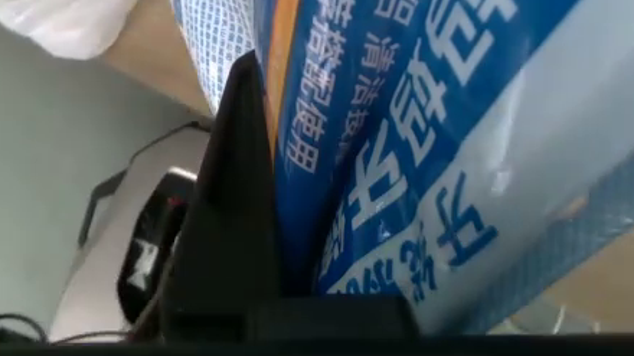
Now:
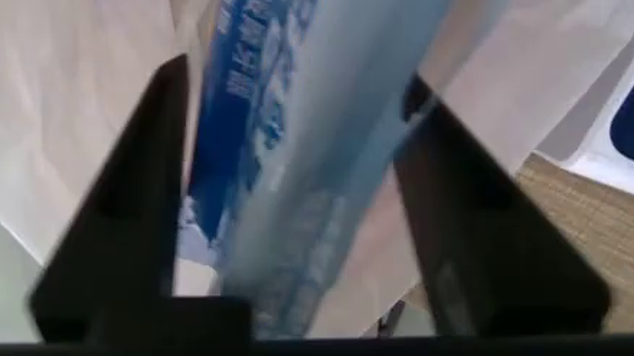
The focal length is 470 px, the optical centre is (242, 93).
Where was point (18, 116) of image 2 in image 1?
out of view
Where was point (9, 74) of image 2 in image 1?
out of view
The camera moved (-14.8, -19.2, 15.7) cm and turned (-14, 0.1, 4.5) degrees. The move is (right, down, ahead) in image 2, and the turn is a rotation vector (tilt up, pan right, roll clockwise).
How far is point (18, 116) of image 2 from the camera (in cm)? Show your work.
Same point in image 1: out of view, so can't triangulate
Estimated depth: about 13.9 cm
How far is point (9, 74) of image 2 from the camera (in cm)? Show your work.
Same point in image 1: out of view, so can't triangulate
Estimated depth: about 13.8 cm
